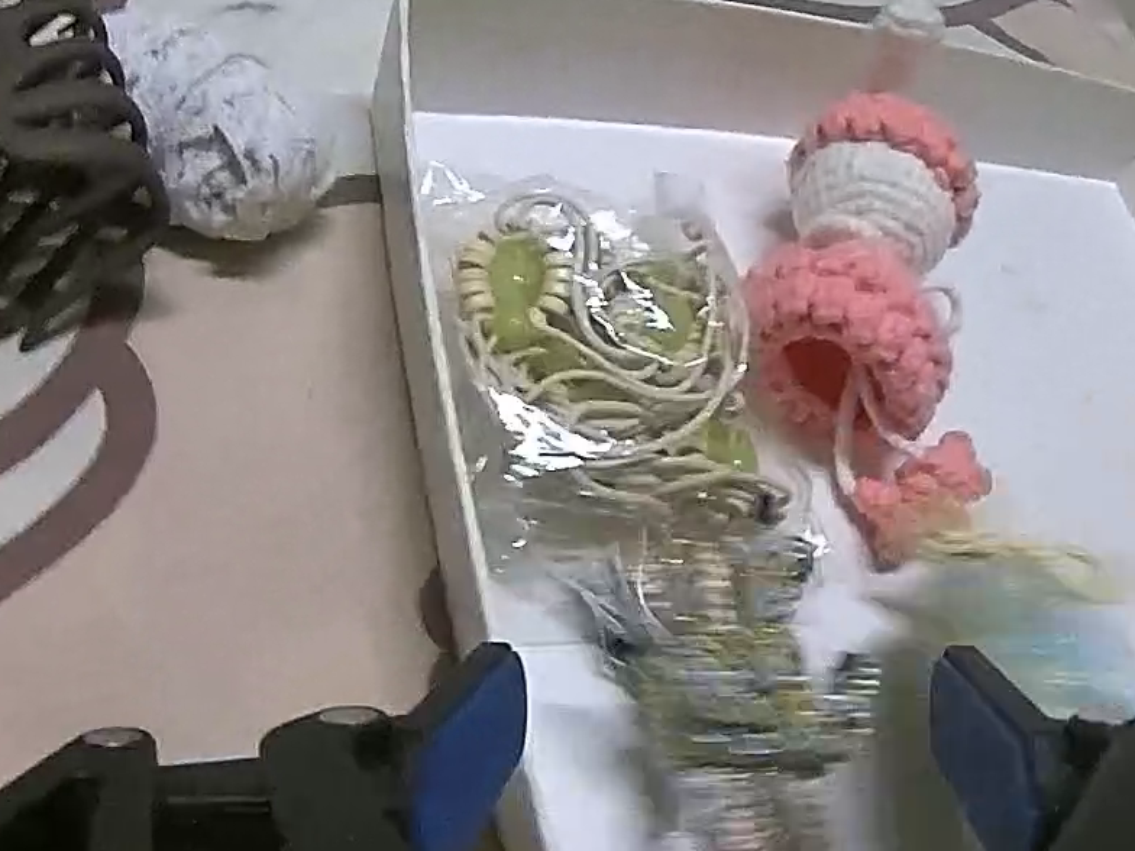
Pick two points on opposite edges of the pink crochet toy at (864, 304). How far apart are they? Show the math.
Physical size ≈ 12.7 cm
Endpoints: (856, 94), (874, 560)
Size in the image = sqrt((874 - 856)^2 + (560 - 94)^2) = 466 px
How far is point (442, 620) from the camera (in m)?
0.222
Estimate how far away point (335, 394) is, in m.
0.238
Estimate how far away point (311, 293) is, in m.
0.248
